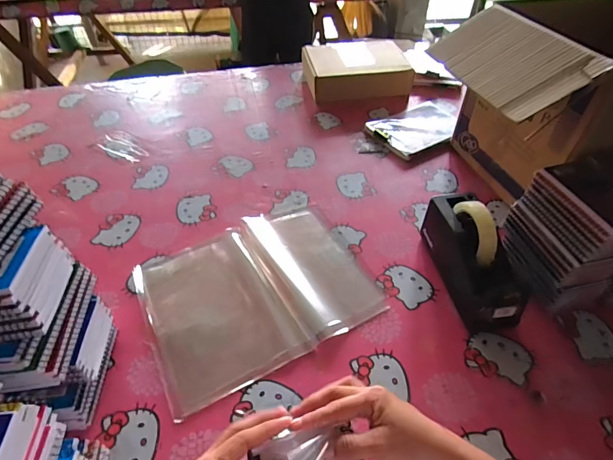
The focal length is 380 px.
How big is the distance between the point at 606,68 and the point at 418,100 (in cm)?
59.4

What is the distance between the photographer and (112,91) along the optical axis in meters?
1.053

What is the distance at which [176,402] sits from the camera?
1.575 ft

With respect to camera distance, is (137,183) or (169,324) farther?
(137,183)

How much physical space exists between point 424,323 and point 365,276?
0.117 metres

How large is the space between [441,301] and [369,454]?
32.2cm

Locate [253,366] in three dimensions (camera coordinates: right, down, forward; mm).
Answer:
(-73, 187, 515)

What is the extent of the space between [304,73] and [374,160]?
16.77 inches

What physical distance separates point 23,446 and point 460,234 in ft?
1.784

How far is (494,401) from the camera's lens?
48.5 centimetres

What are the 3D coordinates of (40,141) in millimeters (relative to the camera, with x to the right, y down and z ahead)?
(-630, -209, 890)

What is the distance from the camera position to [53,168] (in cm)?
82.1

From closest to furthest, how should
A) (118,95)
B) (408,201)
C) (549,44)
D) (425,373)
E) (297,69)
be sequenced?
(425,373) → (549,44) → (408,201) → (118,95) → (297,69)

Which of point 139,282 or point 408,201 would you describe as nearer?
point 139,282

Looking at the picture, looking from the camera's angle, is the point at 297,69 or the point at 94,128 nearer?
the point at 94,128

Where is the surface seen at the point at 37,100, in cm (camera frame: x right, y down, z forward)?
(-73.9, -35.7, 103.3)

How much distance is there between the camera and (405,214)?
72.0 cm

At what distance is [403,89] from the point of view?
1018 millimetres

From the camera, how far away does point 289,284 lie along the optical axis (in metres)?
0.599

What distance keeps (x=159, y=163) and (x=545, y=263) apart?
2.459ft

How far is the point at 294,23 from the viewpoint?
1792mm

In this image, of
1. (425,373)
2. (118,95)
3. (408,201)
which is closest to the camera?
(425,373)

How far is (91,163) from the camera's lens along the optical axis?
0.824 m
